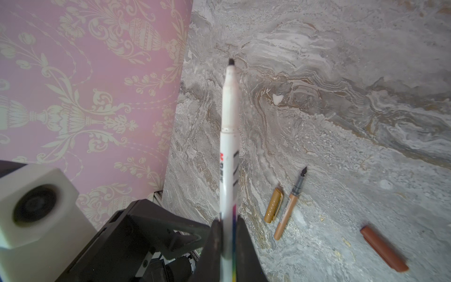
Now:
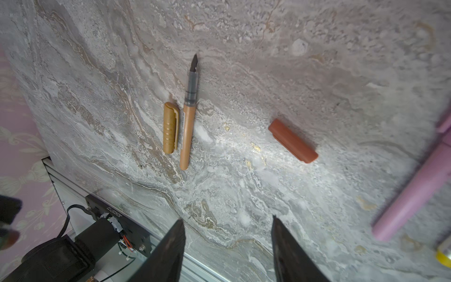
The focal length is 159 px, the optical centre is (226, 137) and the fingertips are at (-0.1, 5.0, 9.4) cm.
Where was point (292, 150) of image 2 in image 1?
[383, 256]
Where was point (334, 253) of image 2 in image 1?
out of view
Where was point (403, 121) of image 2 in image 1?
out of view
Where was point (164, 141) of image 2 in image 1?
[267, 212]
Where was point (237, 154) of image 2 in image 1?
[327, 242]
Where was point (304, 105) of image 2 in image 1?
[392, 223]
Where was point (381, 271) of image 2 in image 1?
out of view
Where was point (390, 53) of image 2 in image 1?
out of view
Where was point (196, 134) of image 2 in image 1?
[293, 215]
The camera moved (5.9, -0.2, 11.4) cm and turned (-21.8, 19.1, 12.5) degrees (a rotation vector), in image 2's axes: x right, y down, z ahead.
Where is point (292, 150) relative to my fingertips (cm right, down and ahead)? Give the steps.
Same point in image 1: (383, 256)
Lens distortion: small
Without the rotation = (383, 256) rotated by (21.8, -19.1, -12.5) degrees = (299, 147)
Shift in x = 299 − 292 = 7 px, too small to triangulate
Estimated depth ≈ 12.8 cm
Right of the camera = (x − centre x) × depth ÷ focal length = (292 − 226) × 12.8 ÷ 159 = 5.3 cm
Down from the camera = (y − centre y) × depth ÷ focal length = (150 − 137) × 12.8 ÷ 159 = 1.0 cm
Offset = (right, down, depth) − fingertips = (5.3, 1.0, 12.8) − (-0.1, 5.0, 9.4) = (5.4, -4.0, 3.4) cm
Would closing now pinch that exact spot? no
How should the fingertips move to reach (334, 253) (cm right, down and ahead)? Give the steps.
Same point in image 1: out of view, so can't triangulate
Estimated depth ≈ 15.5 cm
Right of the camera ≈ 10.6 cm
Down from the camera ≈ 10.6 cm
Offset = (right, down, depth) − fingertips = (10.6, 10.6, 15.5) − (-0.1, 5.0, 9.4) = (10.7, 5.6, 6.1) cm
Would closing now pinch that exact spot? no
